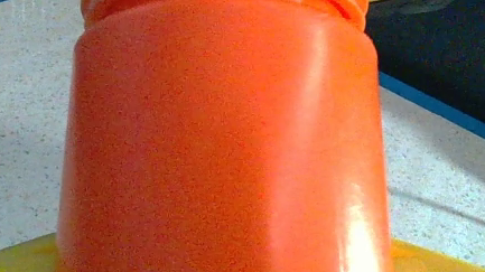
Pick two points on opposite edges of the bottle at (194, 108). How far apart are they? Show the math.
Actual span ≈ 5.2 cm
Endpoints: (70, 108), (380, 108)
Span in the image = 380 − 70 = 310 px
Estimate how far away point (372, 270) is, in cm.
6.2
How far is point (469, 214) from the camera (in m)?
0.461
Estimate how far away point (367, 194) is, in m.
0.065
